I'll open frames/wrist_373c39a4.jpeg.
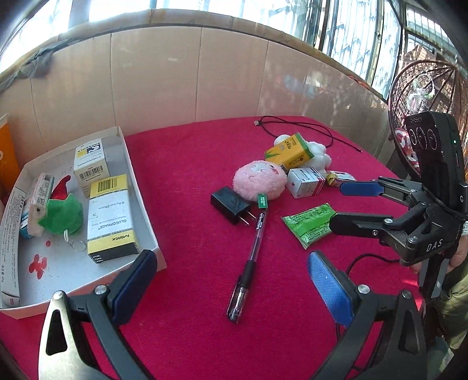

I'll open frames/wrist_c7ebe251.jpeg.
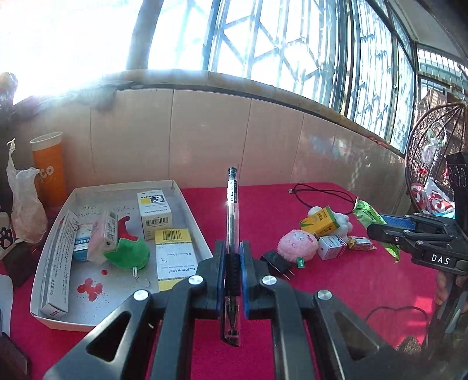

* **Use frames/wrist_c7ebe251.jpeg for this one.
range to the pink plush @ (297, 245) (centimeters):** 26
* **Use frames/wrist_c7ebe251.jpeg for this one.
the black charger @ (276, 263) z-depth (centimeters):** 25
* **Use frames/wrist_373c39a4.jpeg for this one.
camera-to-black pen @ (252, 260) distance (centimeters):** 17
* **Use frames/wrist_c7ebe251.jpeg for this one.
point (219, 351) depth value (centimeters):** 14
